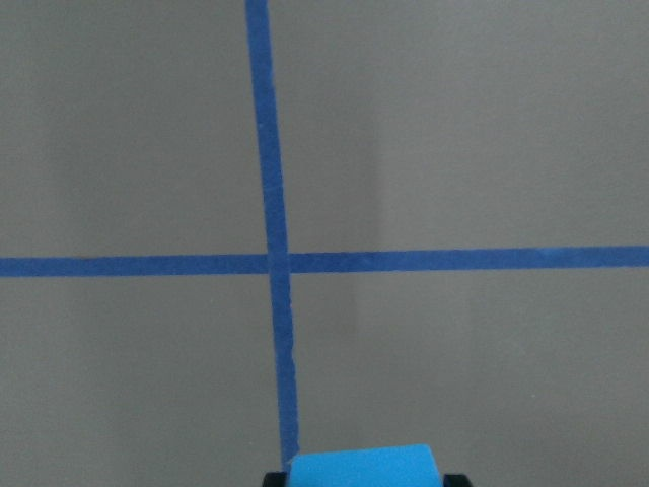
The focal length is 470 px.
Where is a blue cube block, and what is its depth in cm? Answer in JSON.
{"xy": [363, 467], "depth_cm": 14.9}
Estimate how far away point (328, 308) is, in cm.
22.8
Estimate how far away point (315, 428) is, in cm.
23.9
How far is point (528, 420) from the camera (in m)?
0.232
